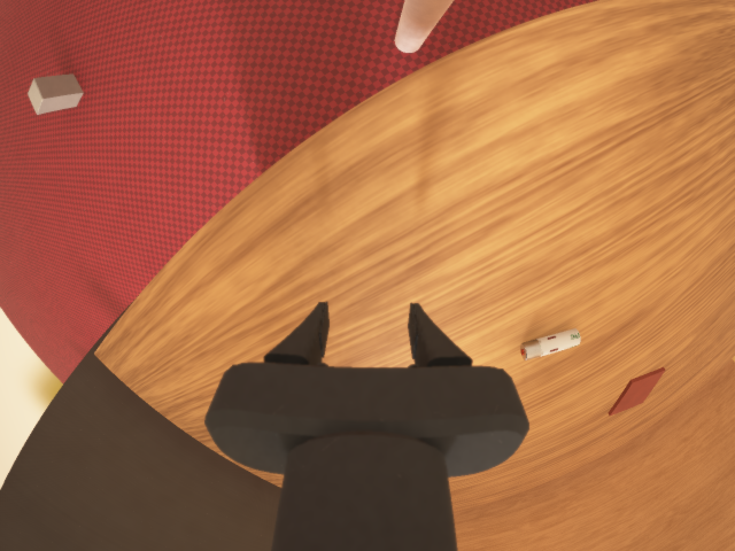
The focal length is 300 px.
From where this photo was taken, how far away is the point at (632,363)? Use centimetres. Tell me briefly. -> Somewhere near 23.1 cm.
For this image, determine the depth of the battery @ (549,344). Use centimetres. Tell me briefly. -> 19.6 cm from the camera.
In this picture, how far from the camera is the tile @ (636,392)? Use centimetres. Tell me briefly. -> It's 25.4 cm away.
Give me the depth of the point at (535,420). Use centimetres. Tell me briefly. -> Its depth is about 27.4 cm.
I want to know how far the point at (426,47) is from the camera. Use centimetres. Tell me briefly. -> 78.8 cm or so.
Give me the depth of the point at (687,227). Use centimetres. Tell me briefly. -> It's 14.9 cm away.
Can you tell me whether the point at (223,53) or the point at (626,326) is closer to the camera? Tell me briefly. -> I'd say the point at (626,326).
